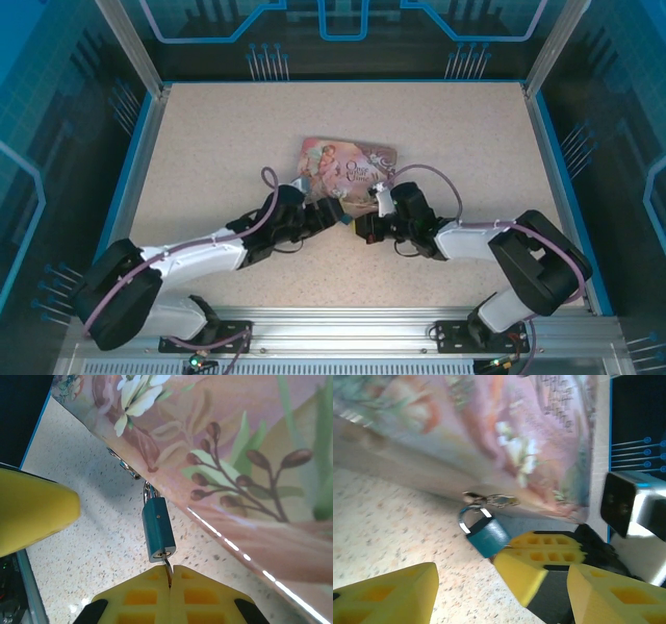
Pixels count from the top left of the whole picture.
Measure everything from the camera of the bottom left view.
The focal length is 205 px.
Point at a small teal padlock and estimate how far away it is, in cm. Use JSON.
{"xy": [158, 531], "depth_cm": 8.6}
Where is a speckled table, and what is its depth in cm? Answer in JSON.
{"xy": [93, 551], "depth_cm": 22.1}
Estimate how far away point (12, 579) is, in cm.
33.3
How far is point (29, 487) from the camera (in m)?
0.12
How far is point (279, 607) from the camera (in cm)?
10.3
